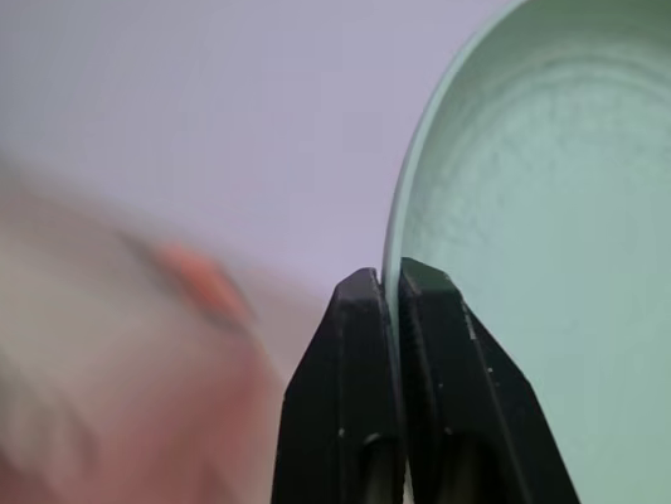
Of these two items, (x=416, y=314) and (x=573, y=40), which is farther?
(x=573, y=40)

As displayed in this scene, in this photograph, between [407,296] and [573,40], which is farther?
[573,40]

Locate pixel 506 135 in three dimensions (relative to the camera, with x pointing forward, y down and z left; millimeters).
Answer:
(128, -30, -44)

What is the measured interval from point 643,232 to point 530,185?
0.04 m

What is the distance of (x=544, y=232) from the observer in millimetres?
129

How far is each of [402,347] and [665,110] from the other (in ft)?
0.41

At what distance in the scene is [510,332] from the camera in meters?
0.12

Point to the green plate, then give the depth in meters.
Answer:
(594, 279), 0.132 meters

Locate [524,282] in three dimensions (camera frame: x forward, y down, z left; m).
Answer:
(0.125, 0.008, -0.048)

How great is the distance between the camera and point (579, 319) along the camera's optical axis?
0.13 metres

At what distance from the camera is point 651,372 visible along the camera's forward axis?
0.439ft

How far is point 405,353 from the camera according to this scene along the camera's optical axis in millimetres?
78

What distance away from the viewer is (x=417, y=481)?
72 mm

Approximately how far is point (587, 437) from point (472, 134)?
83mm

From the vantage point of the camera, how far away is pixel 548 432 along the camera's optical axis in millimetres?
63

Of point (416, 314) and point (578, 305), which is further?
point (578, 305)

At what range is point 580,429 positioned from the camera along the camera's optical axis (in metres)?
0.13
